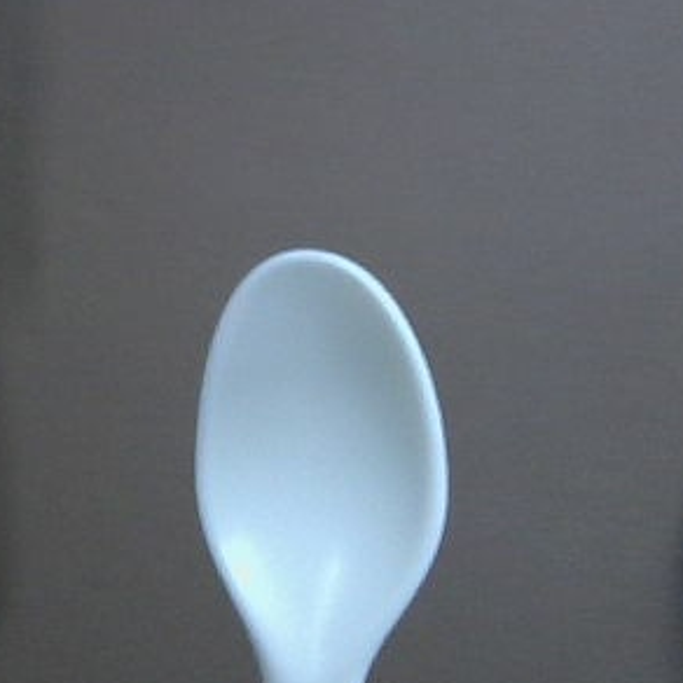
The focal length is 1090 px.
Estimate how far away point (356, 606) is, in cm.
14.9
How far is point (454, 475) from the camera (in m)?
0.28
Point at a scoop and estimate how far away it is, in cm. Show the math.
Location: (321, 457)
Edge pixels: (197, 493), (447, 493)
Apparent size = 447 - 197 = 250 px
Real size ~ 3.6 cm
Depth = focal length * real size / apparent size = 1090 * 3.6 / 250 = 15.7 cm
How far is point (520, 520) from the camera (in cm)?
28.2
